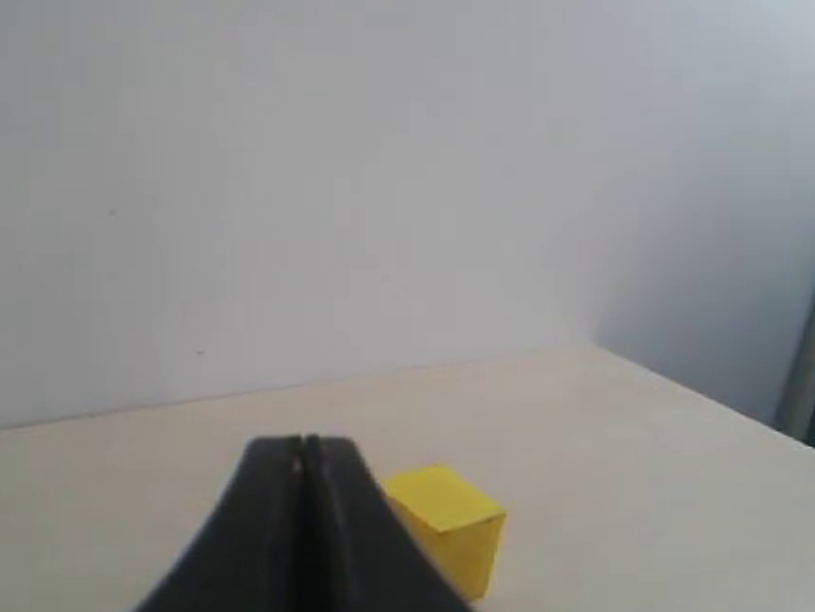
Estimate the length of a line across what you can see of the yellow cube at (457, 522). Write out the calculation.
Real size ~ 7.2 cm
Edge pixels: (413, 469), (495, 567)
Size in pixels = sqrt((495 - 413)**2 + (567 - 469)**2) = 128 px
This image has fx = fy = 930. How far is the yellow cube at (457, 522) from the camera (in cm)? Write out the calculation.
Distance from the camera = focal length * real size / size in pixels = 930 * 7.2 / 128 = 52.3 cm
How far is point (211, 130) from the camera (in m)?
0.683
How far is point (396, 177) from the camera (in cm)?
78.8
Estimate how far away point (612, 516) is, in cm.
68.4
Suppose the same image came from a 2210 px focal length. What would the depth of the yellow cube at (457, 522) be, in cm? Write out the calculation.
Distance from the camera = focal length * real size / size in pixels = 2210 * 7.2 / 128 = 124.3 cm
